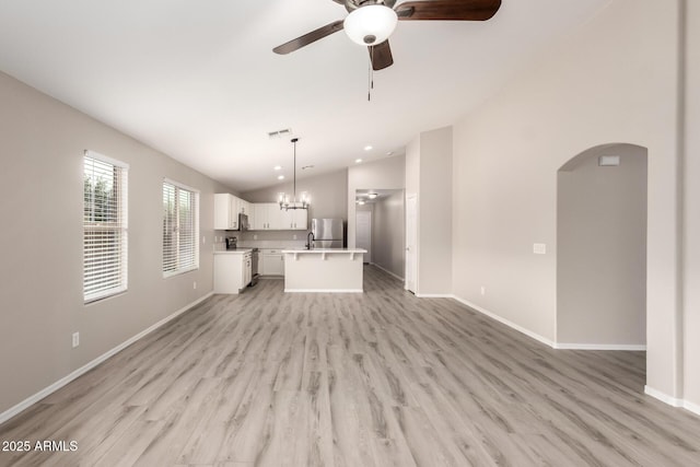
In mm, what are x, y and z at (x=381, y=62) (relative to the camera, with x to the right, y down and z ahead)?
(247, -1353, 2320)

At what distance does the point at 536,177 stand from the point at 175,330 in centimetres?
509

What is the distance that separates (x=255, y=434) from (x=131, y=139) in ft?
11.5

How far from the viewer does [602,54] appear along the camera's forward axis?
284 cm

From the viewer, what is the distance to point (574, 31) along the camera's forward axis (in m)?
3.13

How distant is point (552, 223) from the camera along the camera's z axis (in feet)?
11.2

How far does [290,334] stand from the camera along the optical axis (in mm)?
3818

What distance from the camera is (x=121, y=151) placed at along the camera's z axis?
329 cm

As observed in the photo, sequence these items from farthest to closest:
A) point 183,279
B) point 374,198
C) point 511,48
point 374,198, point 183,279, point 511,48

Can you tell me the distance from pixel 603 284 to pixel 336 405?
3.27 m

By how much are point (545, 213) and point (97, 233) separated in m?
5.01

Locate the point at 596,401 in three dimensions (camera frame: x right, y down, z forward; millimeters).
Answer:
(1924, 1314, 2283)

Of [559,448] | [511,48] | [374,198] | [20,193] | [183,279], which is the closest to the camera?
[559,448]

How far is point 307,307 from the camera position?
516cm

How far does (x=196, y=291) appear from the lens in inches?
214

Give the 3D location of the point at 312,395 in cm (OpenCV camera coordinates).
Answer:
(-30, 130, 235)

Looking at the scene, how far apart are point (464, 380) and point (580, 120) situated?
2.89 meters

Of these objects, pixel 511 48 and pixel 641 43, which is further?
pixel 511 48

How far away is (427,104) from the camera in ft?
14.5

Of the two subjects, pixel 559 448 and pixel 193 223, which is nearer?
pixel 559 448

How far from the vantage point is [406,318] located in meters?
4.51

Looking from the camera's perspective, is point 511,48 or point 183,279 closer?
point 511,48

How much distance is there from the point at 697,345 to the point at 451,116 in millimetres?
4373
